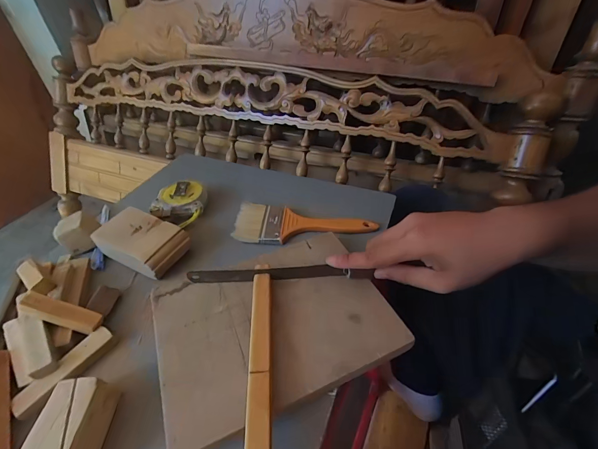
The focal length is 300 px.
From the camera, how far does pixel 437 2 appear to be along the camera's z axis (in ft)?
2.13

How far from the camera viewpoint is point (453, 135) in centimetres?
66.2

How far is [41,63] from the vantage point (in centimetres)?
114.8

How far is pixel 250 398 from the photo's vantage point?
233 millimetres

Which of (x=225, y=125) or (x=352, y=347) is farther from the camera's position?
(x=225, y=125)

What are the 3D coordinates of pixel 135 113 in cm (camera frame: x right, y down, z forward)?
(-56.3, -38.3, 105.2)

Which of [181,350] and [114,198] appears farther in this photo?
[114,198]

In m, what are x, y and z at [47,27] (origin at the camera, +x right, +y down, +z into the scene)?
(-0.849, -0.665, 1.031)

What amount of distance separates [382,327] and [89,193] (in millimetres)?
1158

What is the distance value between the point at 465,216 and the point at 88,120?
127.5 cm

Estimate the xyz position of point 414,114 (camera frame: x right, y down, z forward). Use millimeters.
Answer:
(260, -246, 683)

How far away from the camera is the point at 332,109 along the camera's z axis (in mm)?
745

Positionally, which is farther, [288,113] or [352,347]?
[288,113]

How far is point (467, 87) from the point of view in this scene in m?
0.66

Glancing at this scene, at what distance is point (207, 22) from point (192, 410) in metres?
0.92

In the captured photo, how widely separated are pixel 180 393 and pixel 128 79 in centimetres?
100.1

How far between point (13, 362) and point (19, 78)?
1.27 metres

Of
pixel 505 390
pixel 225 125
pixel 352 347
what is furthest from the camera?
pixel 225 125

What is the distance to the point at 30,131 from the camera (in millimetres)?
1171

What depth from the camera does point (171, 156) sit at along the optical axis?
37.21 inches

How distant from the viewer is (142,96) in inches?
36.71

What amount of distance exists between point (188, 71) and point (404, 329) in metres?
0.89

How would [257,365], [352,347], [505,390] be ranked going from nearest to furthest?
[257,365] < [352,347] < [505,390]
